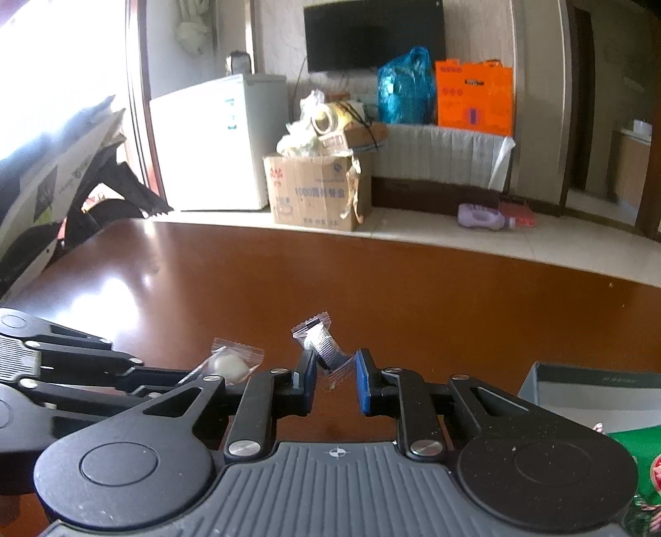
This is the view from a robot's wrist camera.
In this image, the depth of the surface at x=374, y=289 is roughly 0.3 meters.
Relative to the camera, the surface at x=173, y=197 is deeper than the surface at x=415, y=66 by 0.7 meters.
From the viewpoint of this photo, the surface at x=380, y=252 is 0.4 meters away.
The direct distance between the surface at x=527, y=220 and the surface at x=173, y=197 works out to 2.4 meters.
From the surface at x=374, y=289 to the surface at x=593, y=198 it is 3.2 meters.
